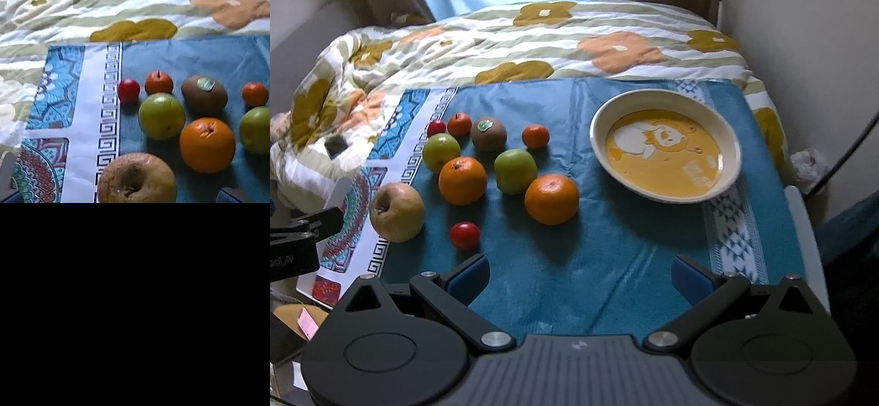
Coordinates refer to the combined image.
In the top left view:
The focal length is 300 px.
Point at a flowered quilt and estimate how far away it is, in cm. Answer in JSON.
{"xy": [45, 14], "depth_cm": 101.5}
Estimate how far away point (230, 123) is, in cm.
36.2
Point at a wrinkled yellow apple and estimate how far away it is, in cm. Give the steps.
Position in the image: (136, 191)
Opposite edges: (97, 191), (177, 191)
Size in the image = 177 - 97 = 80 px
Physical size: about 7.2 cm
Distance = focal length * physical size / size in the image = 300 * 7.2 / 80 = 27.0 cm
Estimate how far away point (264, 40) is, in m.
0.466
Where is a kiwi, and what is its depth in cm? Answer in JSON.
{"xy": [204, 94], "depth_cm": 35.5}
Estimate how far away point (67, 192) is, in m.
0.328
